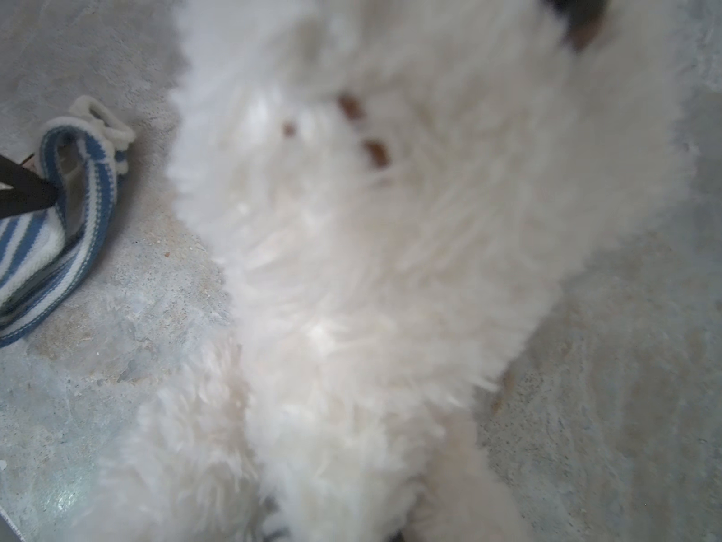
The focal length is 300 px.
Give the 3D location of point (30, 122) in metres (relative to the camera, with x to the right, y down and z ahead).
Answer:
(-0.288, -0.122, 0.243)

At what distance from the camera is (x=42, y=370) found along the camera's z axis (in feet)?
0.653

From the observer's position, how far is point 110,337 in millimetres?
195

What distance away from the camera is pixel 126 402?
0.185 m

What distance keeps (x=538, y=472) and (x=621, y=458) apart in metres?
0.035

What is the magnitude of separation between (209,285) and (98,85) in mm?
196

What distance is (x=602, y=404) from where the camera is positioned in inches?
5.99

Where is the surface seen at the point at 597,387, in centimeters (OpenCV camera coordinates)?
(11.0, 5.2, 15.4)

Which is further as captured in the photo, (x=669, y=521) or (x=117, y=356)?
(x=117, y=356)

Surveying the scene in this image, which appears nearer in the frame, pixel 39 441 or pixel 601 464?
pixel 601 464

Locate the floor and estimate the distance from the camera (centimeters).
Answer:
[155,271], 19.9 centimeters

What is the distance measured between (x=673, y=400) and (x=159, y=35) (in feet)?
1.264

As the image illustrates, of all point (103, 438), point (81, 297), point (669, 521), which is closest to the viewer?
point (669, 521)

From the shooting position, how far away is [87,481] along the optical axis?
17.9 centimetres

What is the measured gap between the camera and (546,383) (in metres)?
0.157

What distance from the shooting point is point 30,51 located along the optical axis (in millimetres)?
258

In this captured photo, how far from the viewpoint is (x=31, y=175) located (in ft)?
0.547

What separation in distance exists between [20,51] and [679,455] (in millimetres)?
536
